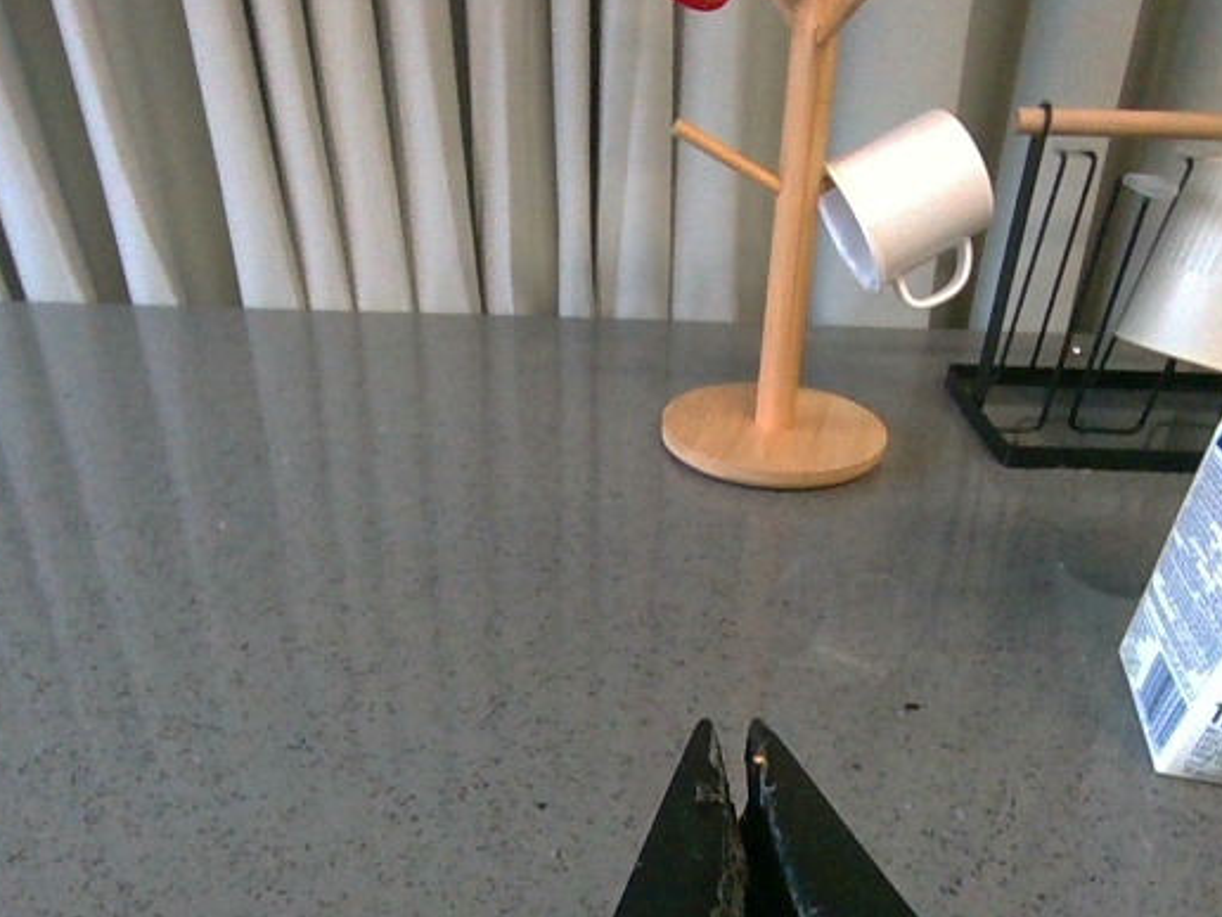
Input: hey, quick one: which side does the cup located at (908, 200) need to scoot toward to be centred horizontally in the picture?
Output: left
Input: Compared with the wooden mug tree located at (773, 432), is the cup located at (908, 200) down or up in the picture?
Output: up
Input: Is a gripper opening of 3.7 cm wide enough to fit around the cup located at (908, 200)? (yes/no)
Output: no
